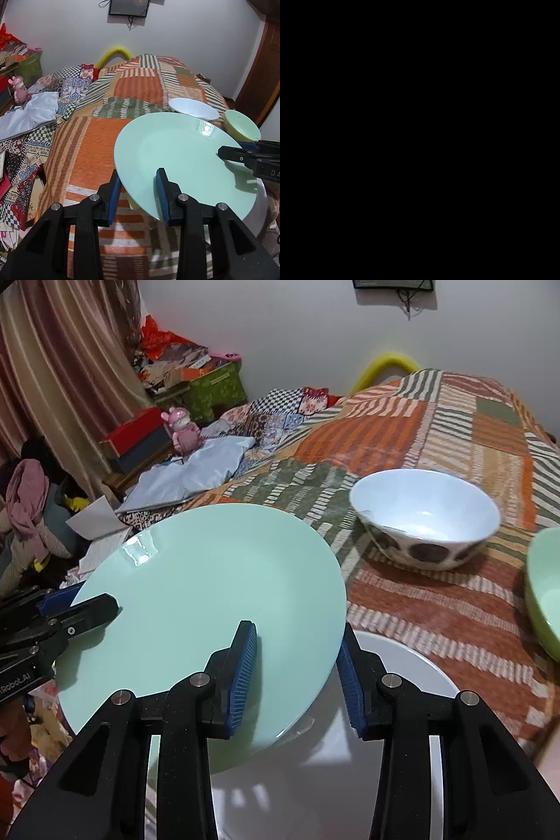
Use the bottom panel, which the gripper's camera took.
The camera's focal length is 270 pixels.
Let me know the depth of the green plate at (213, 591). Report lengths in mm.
163 millimeters
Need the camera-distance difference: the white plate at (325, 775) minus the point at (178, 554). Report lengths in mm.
-67 millimeters
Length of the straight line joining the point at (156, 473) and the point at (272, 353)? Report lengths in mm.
1143 millimeters
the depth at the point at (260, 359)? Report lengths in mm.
1356 millimeters
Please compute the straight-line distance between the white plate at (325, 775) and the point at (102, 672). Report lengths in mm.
149 millimeters
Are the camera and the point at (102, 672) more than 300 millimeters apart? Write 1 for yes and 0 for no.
0
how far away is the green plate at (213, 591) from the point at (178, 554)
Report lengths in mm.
48 millimeters
